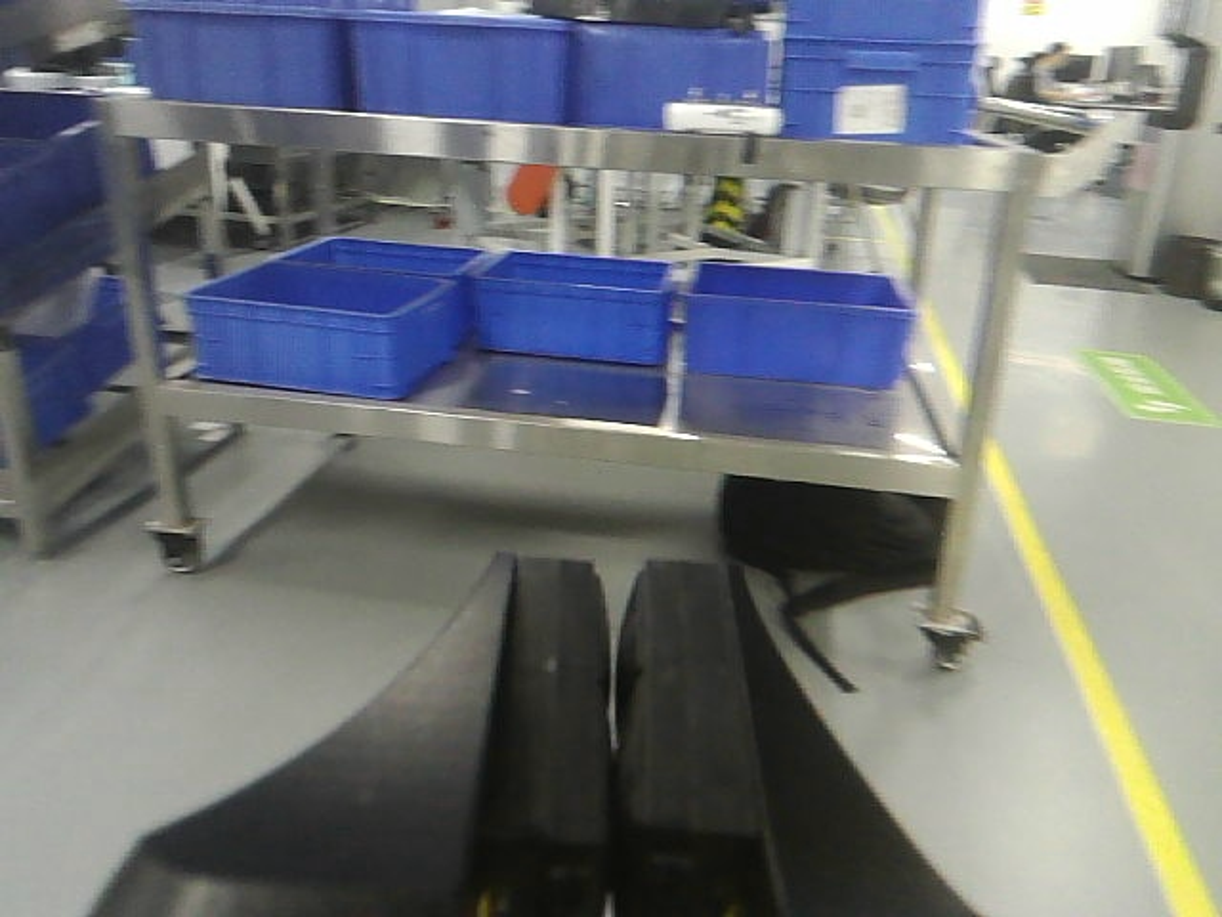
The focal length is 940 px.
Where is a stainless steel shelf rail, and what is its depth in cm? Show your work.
Pixel: (957, 486)
Endpoints: (140, 358), (994, 408)
Size in the image = sqrt((994 - 140)^2 + (408 - 358)^2) = 855 px
Physical size: about 141.6 cm
Distance = focal length * physical size / size in the image = 940 * 141.6 / 855 = 155.7 cm
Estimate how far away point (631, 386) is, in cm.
168.4
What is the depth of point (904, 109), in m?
1.369
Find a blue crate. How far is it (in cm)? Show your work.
Pixel: (760, 323)
Endpoints: (688, 315), (907, 335)
Size in the image = sqrt((907 - 688)^2 + (335 - 315)^2) = 220 px
Physical size: about 38.4 cm
Distance = focal length * physical size / size in the image = 940 * 38.4 / 220 = 164.1 cm
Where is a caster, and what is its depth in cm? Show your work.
Pixel: (951, 639)
Endpoints: (933, 648), (982, 628)
Size in the image = sqrt((982 - 933)^2 + (648 - 628)^2) = 53 px
Physical size: about 10.0 cm
Distance = focal length * physical size / size in the image = 940 * 10.0 / 53 = 177.4 cm
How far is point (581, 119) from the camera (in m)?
1.466
